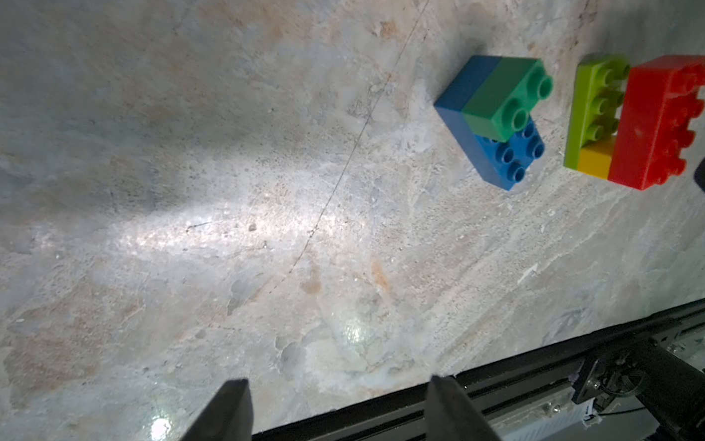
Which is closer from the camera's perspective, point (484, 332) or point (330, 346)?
point (330, 346)

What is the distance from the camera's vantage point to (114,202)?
123mm

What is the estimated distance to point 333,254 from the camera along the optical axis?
0.587ft

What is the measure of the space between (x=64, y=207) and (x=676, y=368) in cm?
55.8

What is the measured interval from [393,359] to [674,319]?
0.451 meters

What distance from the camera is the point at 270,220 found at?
0.155 metres

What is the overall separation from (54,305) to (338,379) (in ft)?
0.506

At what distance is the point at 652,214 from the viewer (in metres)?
0.324

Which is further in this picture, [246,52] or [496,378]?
[496,378]

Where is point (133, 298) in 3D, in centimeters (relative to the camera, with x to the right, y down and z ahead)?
(-9.3, 3.1, 14.0)

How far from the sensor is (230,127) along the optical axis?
13.1cm

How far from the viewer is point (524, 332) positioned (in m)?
0.302

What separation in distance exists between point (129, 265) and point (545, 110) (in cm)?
23.4

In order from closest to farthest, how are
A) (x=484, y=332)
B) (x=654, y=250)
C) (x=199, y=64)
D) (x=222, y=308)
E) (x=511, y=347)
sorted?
1. (x=199, y=64)
2. (x=222, y=308)
3. (x=484, y=332)
4. (x=511, y=347)
5. (x=654, y=250)

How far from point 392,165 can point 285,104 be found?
0.209ft

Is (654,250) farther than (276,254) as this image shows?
Yes

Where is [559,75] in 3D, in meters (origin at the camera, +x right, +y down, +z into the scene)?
(0.122, -0.080, 0.201)

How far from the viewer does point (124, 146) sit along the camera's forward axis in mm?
117

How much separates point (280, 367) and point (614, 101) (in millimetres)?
252

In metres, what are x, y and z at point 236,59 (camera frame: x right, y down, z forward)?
(-0.044, -0.057, 0.122)

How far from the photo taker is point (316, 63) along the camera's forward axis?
13.6 centimetres

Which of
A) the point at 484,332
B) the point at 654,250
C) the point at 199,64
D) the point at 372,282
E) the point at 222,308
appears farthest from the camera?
the point at 654,250

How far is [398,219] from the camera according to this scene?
189 mm
